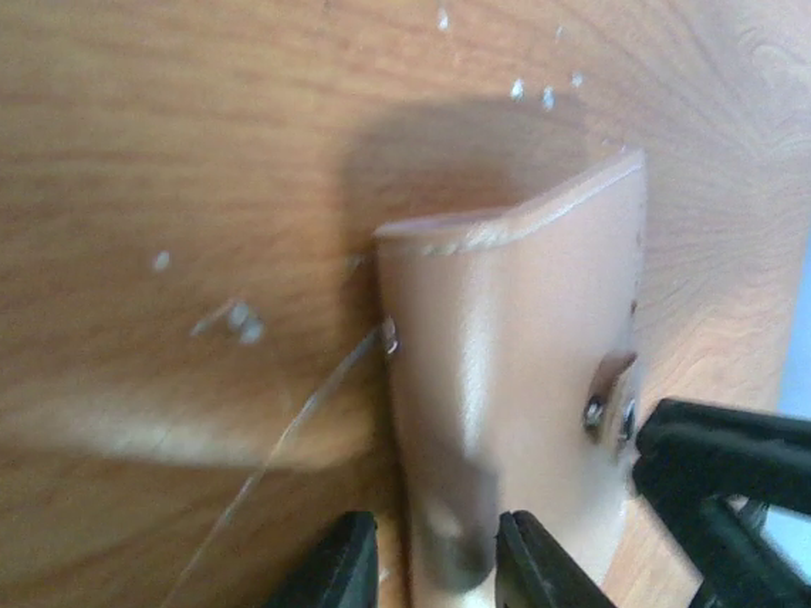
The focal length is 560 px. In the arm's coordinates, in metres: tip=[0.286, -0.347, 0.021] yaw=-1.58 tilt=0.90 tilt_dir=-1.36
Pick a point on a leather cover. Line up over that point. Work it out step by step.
Leather cover: at (510, 304)
Spot straight below the gripper: (433, 545)
Offset right in the picture ≈ 0.008 m
Offset up in the picture ≈ 0.042 m
Picture right, in the arm's axes = (cos(yaw), sin(yaw)) = (cos(-1.58), sin(-1.58)) = (-0.009, -1.000)
Picture up, in the arm's axes = (-sin(yaw), cos(yaw)) = (1.000, -0.009)
Move = offset right × picture right + offset up × picture up = 0.008 × (-0.009, -1.000) + 0.042 × (1.000, -0.009) = (0.042, -0.008) m
Target = tip + move = (0.286, -0.347) + (0.042, -0.008) = (0.328, -0.355) m
Length of the move = √(0.042² + (-0.008)²) = 0.043 m
Lined up before the move (within 0.02 m)? 0.043 ≥ 0.02, so no
